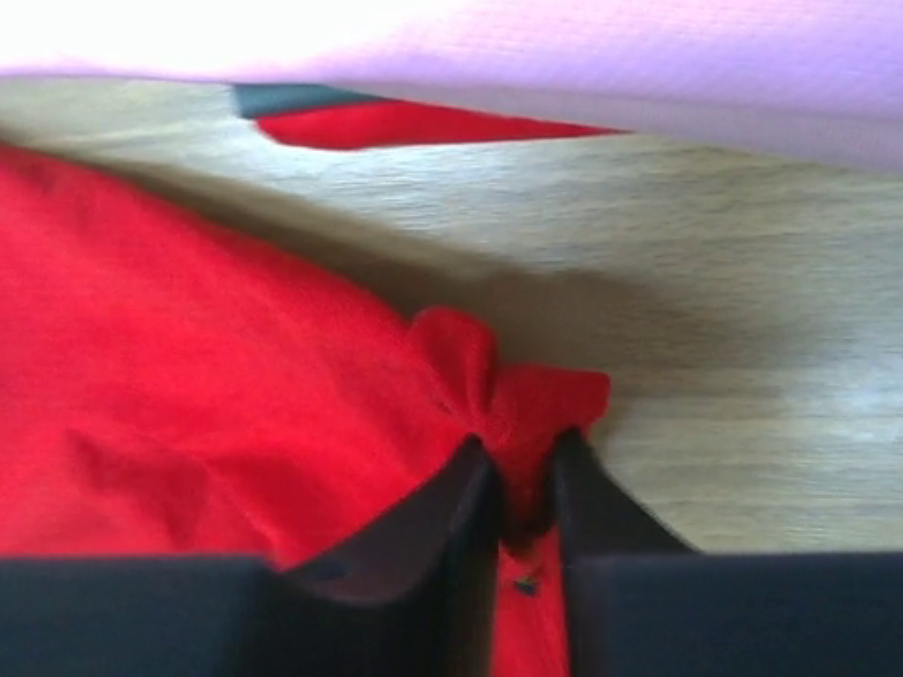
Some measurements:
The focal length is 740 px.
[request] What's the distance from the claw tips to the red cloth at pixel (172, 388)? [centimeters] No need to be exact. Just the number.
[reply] 12
